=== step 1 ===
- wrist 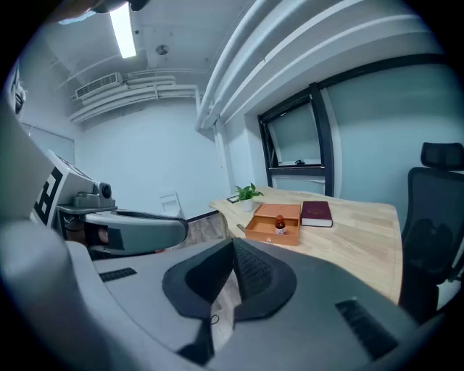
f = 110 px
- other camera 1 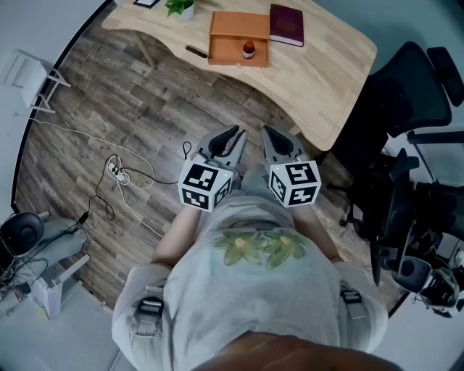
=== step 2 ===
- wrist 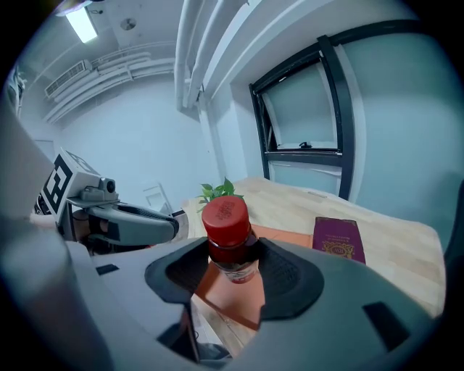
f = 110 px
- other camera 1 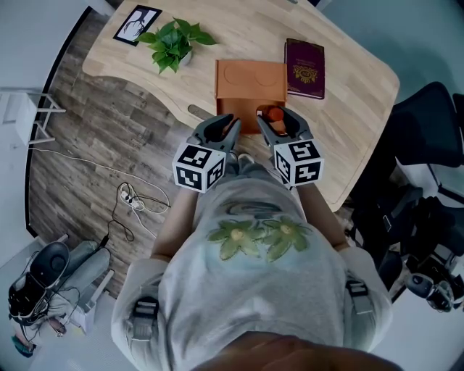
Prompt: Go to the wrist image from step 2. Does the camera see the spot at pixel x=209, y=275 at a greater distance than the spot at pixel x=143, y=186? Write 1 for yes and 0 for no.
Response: 0

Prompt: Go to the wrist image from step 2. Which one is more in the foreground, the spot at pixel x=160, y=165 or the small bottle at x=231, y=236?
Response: Pretty sure it's the small bottle at x=231, y=236.

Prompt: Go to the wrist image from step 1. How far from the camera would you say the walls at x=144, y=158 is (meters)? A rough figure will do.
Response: Depth: 1.8 metres.

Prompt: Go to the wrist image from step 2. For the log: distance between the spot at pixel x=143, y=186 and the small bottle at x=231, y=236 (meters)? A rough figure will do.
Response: I get 2.3 metres.

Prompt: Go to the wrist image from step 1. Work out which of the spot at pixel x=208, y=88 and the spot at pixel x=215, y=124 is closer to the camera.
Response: The spot at pixel x=208, y=88, by the look of it.

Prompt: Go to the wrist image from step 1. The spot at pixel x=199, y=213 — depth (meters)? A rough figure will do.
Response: Estimated at 2.4 metres.

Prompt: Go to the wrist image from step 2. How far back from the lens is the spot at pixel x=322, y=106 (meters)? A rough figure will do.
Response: Around 0.6 metres.

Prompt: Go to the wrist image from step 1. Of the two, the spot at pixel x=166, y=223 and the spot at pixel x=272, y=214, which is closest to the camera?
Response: Looks like the spot at pixel x=166, y=223.

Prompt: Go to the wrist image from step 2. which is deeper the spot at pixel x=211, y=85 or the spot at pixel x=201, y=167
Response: The spot at pixel x=201, y=167 is more distant.

